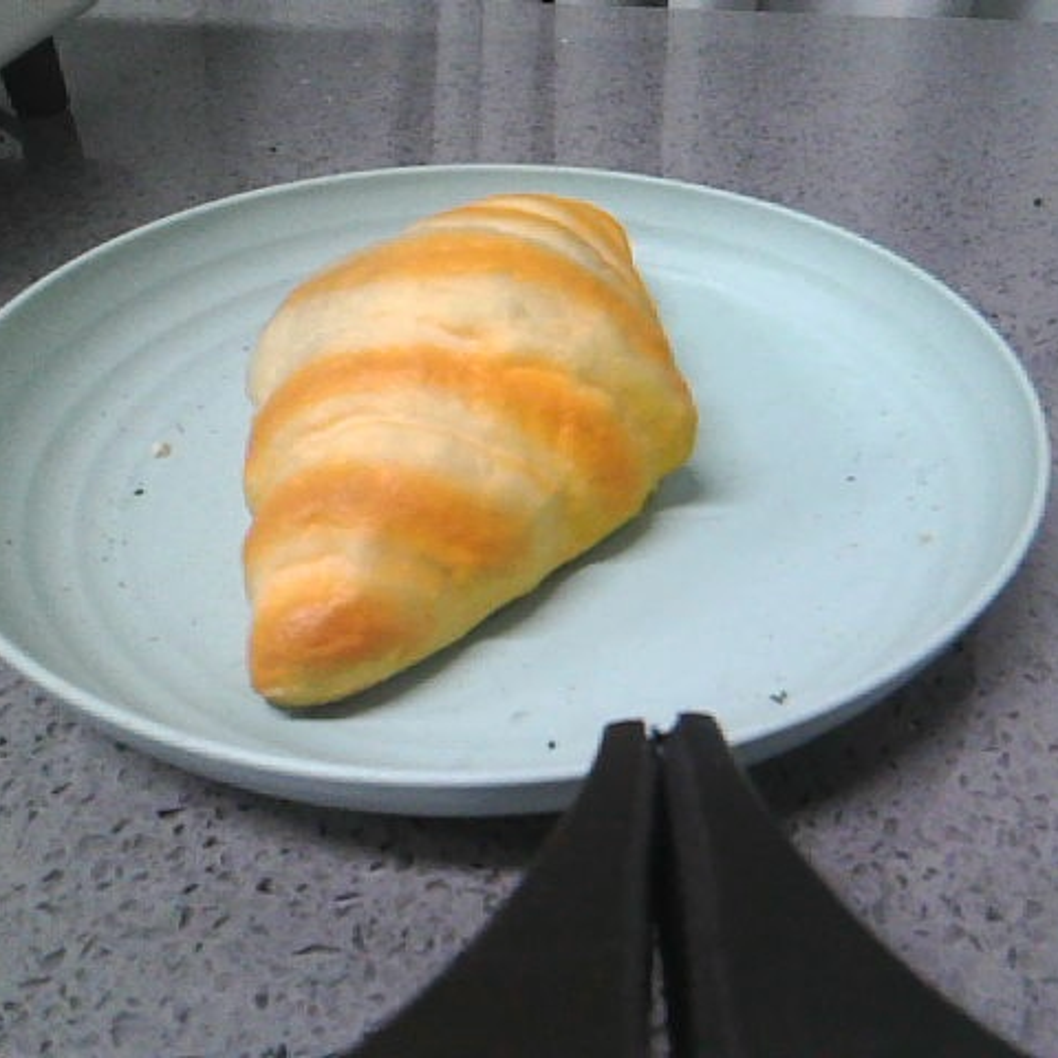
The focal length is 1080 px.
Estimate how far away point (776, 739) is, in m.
0.151
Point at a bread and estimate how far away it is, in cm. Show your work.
Position in the image: (470, 391)
Endpoints: (252, 524), (660, 320)
Apparent size = √((660 − 252)² + (524 − 320)²) = 456 px
Actual size ≈ 8.6 cm
Depth = focal length × actual size ÷ apparent size = 1080 × 8.6 ÷ 456 = 20.4 cm
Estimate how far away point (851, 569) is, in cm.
20.9
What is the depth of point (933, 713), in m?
0.187
